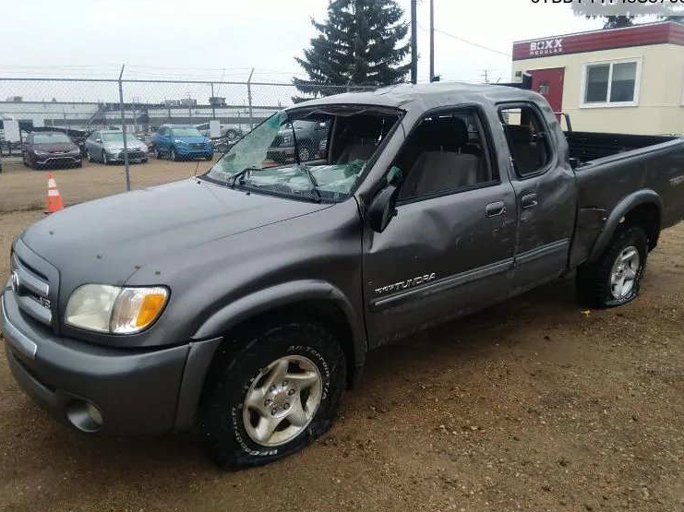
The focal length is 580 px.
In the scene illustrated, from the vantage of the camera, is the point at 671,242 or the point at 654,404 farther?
the point at 671,242

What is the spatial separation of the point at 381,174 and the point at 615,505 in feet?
6.39

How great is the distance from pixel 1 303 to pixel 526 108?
3.64m

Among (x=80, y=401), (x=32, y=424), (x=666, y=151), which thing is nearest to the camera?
(x=80, y=401)

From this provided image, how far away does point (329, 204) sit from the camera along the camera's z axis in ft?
10.1

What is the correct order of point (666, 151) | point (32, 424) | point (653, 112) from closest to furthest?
1. point (32, 424)
2. point (666, 151)
3. point (653, 112)

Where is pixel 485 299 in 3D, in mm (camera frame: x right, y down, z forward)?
(933, 283, 3809)

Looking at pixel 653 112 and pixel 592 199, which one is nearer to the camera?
pixel 592 199

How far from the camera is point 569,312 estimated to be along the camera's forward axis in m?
5.06

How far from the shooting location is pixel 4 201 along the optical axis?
1253 cm

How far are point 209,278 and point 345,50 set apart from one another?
28549mm

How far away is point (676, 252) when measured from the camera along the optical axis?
707 cm

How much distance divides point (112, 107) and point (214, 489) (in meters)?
25.2

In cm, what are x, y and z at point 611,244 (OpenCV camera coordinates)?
(220, -10, 477)

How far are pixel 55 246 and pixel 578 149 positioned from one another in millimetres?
4827

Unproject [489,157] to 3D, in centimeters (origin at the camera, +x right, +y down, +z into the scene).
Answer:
(96, -64, 381)

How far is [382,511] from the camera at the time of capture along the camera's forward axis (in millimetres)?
2573

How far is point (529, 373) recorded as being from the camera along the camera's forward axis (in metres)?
3.92

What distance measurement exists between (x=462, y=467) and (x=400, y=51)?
28.5 meters

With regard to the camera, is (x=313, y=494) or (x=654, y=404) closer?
(x=313, y=494)

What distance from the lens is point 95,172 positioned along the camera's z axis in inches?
778

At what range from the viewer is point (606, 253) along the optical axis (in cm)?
479

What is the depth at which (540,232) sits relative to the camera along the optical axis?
4.04 meters
